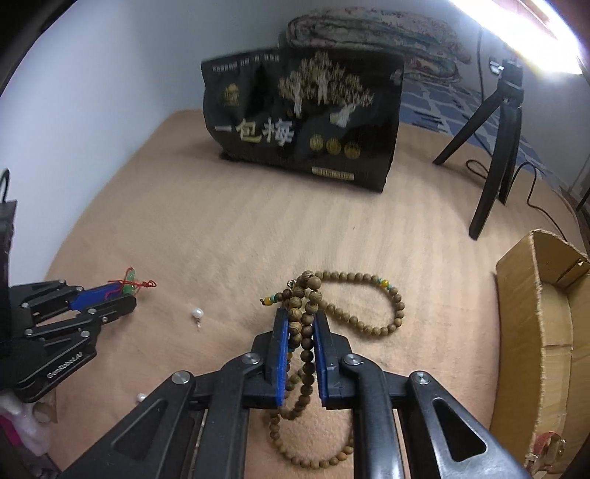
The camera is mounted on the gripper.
**From this vantage point, how far off is the surface at 135,206?**
28.2 centimeters

**What distance separates the surface at 429,125 from the camera?**
37.3 centimeters

**Quick one: depth of the surface at 364,102?**
18.5 centimeters

**In this picture, how far from the camera is the surface at 127,132?**
31.6 centimeters

**what depth is the surface at 248,151 at**
29.0 centimeters

